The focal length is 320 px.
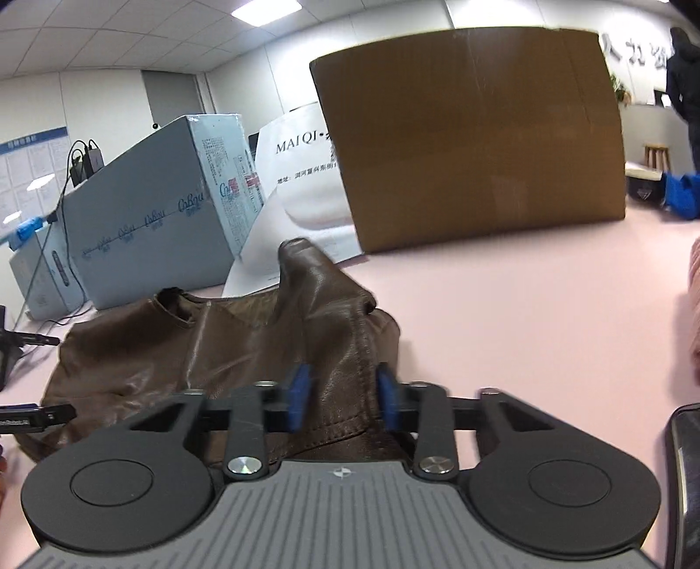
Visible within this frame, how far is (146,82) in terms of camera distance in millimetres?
2783

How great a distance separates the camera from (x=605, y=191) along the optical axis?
338 mm

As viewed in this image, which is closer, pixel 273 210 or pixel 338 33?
pixel 273 210

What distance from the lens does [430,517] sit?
0.140 ft

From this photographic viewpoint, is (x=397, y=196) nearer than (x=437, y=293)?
No

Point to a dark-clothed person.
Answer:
(684, 87)

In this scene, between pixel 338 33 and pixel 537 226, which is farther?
pixel 338 33

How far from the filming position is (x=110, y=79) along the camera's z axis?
2.282 m

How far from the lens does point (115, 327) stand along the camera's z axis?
321 millimetres

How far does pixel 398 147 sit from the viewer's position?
0.389 metres

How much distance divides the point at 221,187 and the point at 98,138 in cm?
311.8

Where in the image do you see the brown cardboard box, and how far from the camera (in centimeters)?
(473, 140), 36.1 centimeters

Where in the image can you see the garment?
[314,315]

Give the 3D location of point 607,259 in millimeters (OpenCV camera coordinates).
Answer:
(298, -39, 273)

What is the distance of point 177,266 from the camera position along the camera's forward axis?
1.752ft

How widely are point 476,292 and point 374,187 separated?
0.677 ft

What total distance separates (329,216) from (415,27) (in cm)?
392.2

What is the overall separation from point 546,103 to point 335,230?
1.467ft

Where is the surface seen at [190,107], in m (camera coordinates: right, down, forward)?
(-2.019, -2.515, 3.575)

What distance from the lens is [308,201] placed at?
66.9cm
